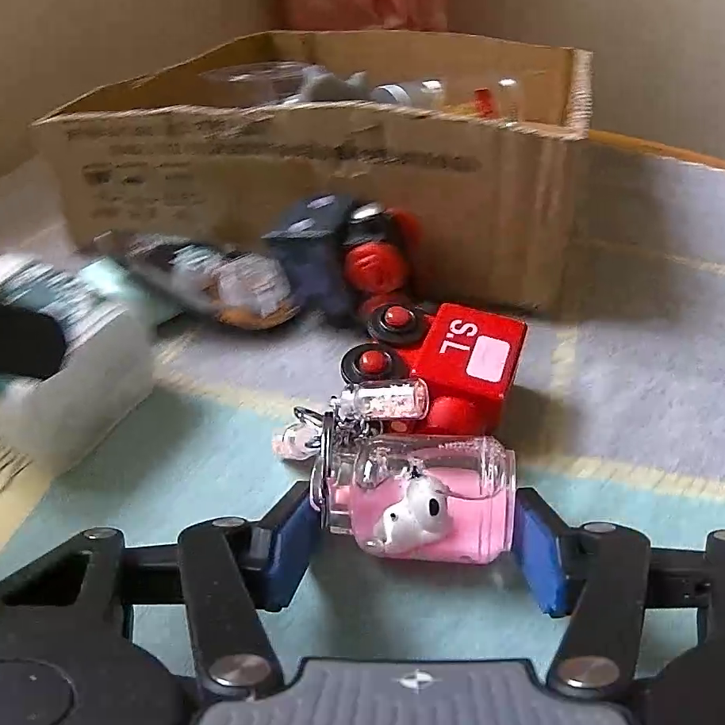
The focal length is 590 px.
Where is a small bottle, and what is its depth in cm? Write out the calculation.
Position in the image: (438, 500)
Edge pixels: (326, 497), (513, 500)
Size in pixels = sqrt((513 - 326)^2 + (500 - 497)^2) = 187 px
Actual size ≈ 4.2 cm
Distance = focal length * actual size / size in pixels = 590 * 4.2 / 187 = 13.3 cm
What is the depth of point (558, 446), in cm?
18.7
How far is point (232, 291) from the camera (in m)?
0.22
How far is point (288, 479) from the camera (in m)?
0.17
